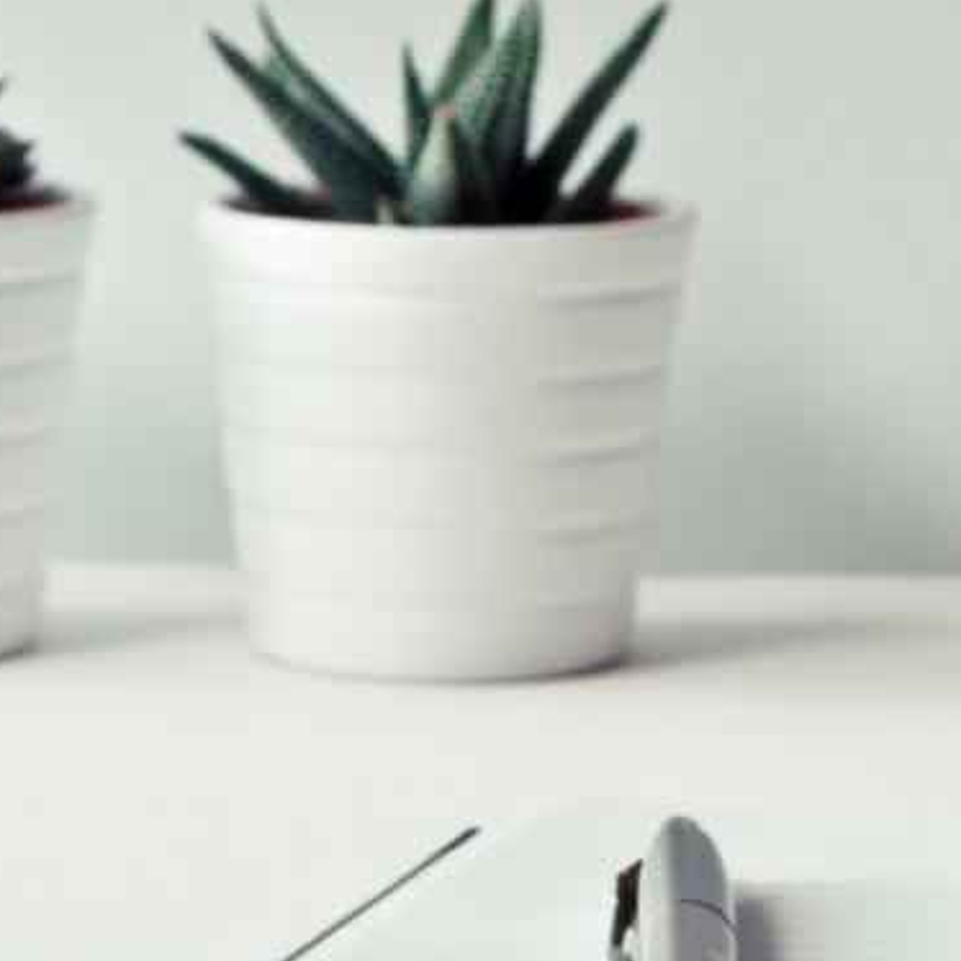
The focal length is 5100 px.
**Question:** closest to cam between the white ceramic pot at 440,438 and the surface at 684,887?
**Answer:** In this photo, of the white ceramic pot at 440,438 and the surface at 684,887, the one closer to the camera is the surface at 684,887.

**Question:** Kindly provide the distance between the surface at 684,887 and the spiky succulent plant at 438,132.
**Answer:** The spiky succulent plant at 438,132 lies at a distance from the surface at 684,887 of about 0.269 metres.

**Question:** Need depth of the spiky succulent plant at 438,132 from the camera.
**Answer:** The z-distance from the camera to the spiky succulent plant at 438,132 is 0.993 metres.

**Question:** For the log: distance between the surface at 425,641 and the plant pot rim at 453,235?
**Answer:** The vector from the surface at 425,641 to the plant pot rim at 453,235 has a length of 0.083 metres.

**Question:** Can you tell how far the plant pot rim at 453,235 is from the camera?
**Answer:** The depth at the plant pot rim at 453,235 is 0.984 metres.

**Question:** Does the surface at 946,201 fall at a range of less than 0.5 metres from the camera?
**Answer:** no

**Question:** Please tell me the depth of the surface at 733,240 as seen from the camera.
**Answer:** The surface at 733,240 sits 1.099 metres from the camera.

